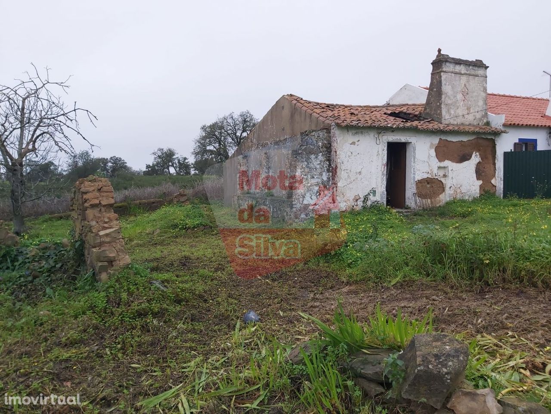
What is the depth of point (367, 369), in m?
2.646
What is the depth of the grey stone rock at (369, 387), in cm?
254.5
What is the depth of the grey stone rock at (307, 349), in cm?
298.2
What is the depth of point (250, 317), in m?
3.959
